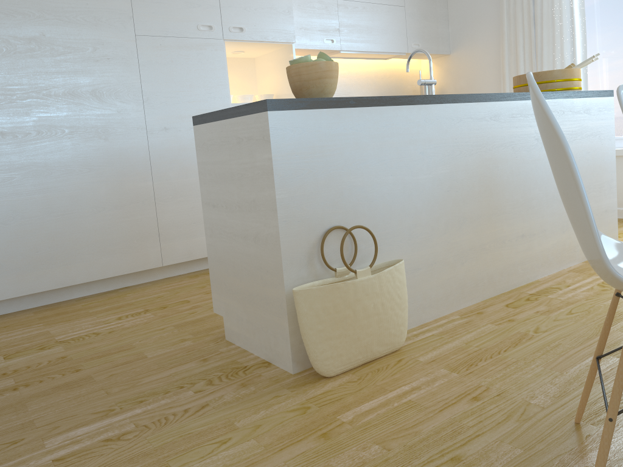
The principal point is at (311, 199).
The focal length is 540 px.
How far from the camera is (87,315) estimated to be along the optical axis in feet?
9.28

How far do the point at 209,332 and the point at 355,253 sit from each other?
32.6 inches

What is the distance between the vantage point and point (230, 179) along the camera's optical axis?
2.06 meters

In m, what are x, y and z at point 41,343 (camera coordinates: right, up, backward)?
(-1.23, -0.65, -2.45)

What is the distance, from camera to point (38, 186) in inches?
119

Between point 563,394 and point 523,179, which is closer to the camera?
point 563,394

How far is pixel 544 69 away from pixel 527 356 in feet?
10.7

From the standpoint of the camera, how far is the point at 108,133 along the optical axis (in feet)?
10.6

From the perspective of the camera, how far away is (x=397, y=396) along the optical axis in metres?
1.65

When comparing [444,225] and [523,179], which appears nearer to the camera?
[444,225]

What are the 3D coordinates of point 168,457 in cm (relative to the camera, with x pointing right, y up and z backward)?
(-38, -68, -142)

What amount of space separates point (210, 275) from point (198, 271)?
139 cm

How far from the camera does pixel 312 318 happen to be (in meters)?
1.77

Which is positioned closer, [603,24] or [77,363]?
[77,363]

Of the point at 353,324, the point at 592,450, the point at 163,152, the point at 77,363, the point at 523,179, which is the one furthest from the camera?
the point at 163,152

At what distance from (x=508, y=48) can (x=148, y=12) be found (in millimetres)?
3094

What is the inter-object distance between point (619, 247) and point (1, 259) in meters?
2.92

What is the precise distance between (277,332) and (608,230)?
2.29 meters

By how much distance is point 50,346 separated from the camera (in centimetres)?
240

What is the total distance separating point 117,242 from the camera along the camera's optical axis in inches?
129

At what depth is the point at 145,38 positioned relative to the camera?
334 cm

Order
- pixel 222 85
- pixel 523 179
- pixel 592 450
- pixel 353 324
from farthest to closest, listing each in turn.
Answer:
1. pixel 222 85
2. pixel 523 179
3. pixel 353 324
4. pixel 592 450

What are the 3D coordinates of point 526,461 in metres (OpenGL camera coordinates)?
(0.51, -0.62, -1.27)
